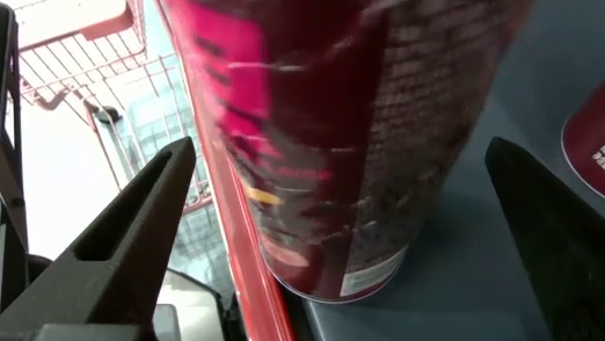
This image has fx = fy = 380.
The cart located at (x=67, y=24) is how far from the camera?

approximately 58.6 cm

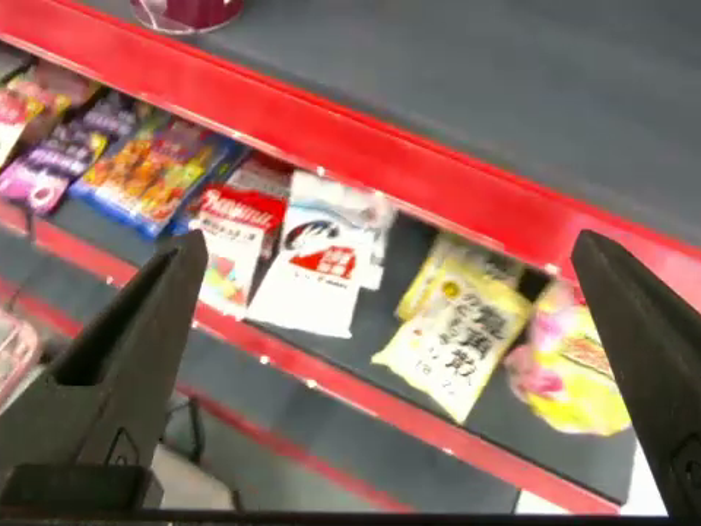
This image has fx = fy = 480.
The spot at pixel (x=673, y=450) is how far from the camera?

approximately 8.3 cm

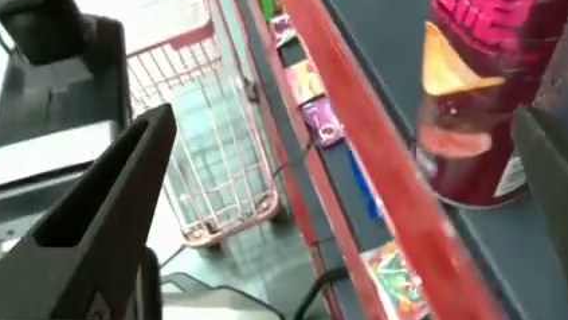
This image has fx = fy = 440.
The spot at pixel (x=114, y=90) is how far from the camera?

approximately 53.6 cm

